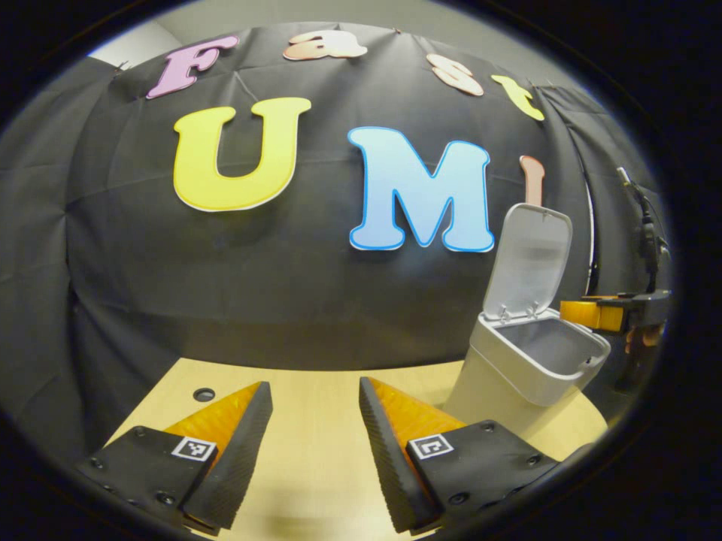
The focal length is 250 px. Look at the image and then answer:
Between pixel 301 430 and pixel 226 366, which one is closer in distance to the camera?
pixel 301 430

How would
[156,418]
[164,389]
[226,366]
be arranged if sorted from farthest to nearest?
[226,366] > [164,389] > [156,418]

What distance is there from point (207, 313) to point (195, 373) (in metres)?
0.218

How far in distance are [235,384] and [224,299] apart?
25.7cm

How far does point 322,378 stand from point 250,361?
7.94 inches

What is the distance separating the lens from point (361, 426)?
41.5 cm

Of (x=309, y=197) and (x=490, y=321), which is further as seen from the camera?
(x=309, y=197)

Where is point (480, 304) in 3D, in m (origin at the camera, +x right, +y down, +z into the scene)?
(0.319, 0.096, 0.572)

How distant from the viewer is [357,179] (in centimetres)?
48.5

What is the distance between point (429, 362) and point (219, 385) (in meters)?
0.579

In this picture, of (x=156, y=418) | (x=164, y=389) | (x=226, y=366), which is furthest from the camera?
(x=226, y=366)

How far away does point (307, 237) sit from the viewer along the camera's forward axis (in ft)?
1.605

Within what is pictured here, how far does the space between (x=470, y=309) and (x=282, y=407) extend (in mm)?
529

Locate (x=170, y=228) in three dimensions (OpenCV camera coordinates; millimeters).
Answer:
(-424, -117, 412)

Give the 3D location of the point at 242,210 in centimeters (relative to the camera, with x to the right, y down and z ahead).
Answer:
(-24.1, -14.5, 44.3)

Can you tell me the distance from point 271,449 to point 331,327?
346 millimetres

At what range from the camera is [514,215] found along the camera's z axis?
29.3 cm

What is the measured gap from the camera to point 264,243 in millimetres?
473

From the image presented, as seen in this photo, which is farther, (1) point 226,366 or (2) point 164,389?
(1) point 226,366

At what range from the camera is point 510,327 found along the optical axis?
0.347 metres

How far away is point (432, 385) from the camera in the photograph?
539mm

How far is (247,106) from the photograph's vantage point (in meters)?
0.385

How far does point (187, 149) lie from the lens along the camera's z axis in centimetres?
37.0
